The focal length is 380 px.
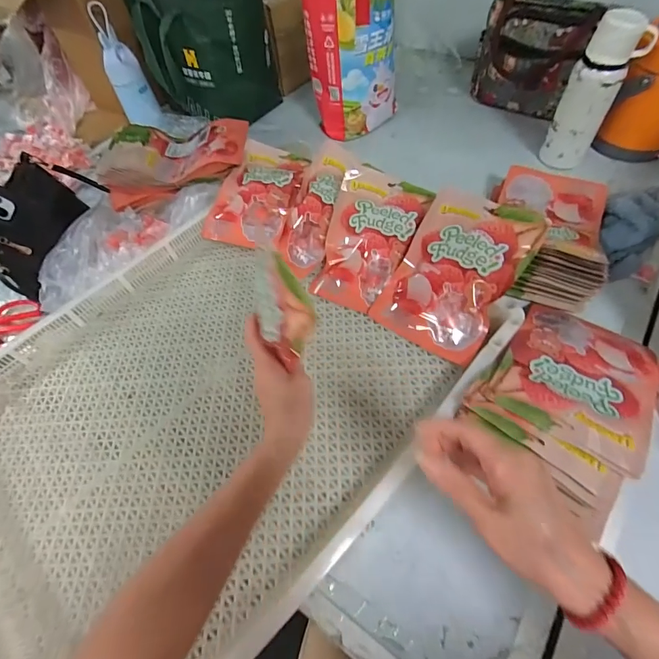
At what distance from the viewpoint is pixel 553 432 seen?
0.400m

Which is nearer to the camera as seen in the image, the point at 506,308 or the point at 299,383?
the point at 299,383

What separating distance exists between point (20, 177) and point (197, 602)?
29.26 inches

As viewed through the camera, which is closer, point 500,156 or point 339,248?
point 339,248

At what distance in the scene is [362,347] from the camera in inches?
20.94

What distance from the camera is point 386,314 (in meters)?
0.548

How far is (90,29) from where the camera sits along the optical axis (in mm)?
819

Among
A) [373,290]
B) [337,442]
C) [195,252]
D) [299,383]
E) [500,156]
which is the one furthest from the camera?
[500,156]

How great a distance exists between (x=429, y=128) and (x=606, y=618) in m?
0.892

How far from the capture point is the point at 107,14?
791mm

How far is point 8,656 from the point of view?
38.6 centimetres

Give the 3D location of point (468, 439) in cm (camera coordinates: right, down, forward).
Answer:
(9.5, 7.5, 26.2)

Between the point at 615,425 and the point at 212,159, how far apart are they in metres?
0.731

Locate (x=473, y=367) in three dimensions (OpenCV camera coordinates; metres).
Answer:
(0.173, 0.046, 0.463)

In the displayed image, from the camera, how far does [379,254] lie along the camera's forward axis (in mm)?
558

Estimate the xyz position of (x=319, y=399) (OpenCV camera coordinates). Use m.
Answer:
(-0.013, 0.091, 0.497)

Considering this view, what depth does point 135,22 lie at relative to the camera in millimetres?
788

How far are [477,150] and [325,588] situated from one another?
82.5 cm

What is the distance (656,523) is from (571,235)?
404mm

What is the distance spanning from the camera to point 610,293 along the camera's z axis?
57.9 cm

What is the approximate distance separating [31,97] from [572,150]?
54.74 inches

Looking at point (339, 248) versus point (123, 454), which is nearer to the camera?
point (123, 454)

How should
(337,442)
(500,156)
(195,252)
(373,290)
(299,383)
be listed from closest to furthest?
(299,383)
(337,442)
(373,290)
(195,252)
(500,156)
